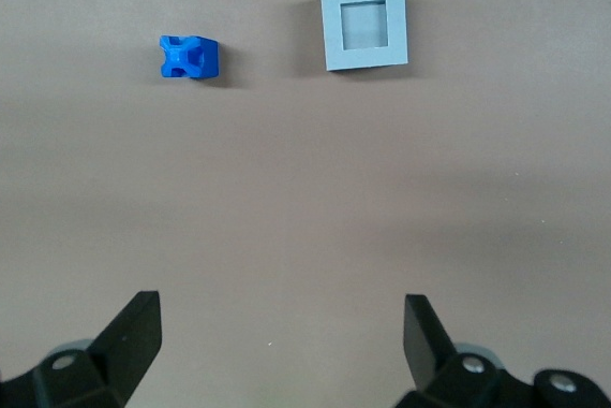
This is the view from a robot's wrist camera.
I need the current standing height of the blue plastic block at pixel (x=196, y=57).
around 3 inches
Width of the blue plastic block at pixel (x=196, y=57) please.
around 2 inches
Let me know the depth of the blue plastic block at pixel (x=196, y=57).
around 19 inches
